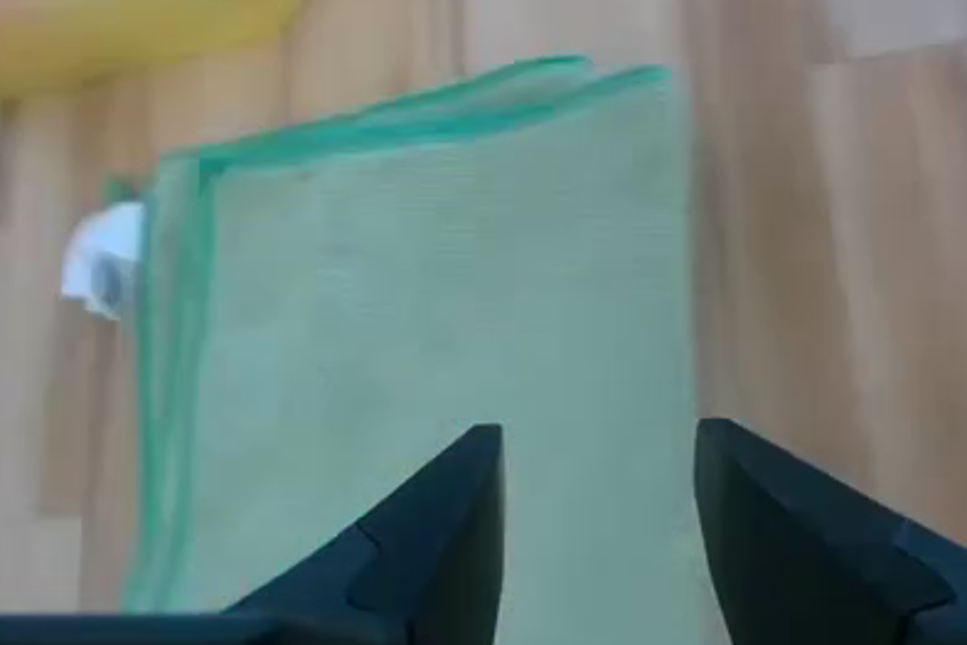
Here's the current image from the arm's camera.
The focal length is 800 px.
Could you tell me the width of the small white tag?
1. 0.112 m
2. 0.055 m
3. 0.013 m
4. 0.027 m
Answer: 4
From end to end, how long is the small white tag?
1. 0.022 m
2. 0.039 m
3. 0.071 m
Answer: 2
